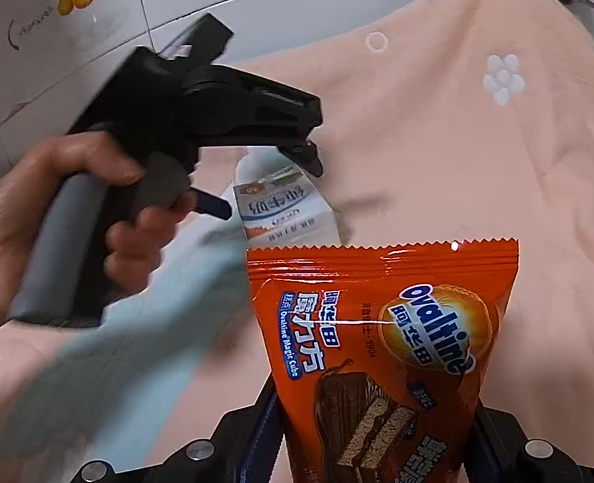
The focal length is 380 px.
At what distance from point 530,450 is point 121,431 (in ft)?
0.75

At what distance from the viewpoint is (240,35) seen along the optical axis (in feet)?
1.24

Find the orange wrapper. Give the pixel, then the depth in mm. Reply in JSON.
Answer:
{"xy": [384, 393], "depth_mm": 78}

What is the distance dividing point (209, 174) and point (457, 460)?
1.298 feet

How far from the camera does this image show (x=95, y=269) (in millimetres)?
138

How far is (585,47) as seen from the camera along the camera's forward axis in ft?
0.78

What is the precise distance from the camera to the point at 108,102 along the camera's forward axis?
0.15m

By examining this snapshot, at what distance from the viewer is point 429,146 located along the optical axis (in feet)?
1.07

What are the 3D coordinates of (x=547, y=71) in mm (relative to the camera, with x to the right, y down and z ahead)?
(210, -160, 254)

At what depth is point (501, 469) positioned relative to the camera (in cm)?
5.9

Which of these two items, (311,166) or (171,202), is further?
(311,166)

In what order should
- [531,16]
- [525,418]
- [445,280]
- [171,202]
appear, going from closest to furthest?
1. [445,280]
2. [525,418]
3. [171,202]
4. [531,16]

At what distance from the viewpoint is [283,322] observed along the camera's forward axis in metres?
0.09

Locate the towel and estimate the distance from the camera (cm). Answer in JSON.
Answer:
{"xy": [580, 248], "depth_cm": 20.2}

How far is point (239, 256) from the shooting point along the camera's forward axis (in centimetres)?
31.7

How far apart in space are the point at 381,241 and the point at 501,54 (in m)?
0.21

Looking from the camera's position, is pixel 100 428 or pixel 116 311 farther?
pixel 116 311

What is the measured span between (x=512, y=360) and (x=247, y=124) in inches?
7.47

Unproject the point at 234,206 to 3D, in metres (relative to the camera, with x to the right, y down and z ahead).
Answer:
(-0.067, -0.037, 0.392)
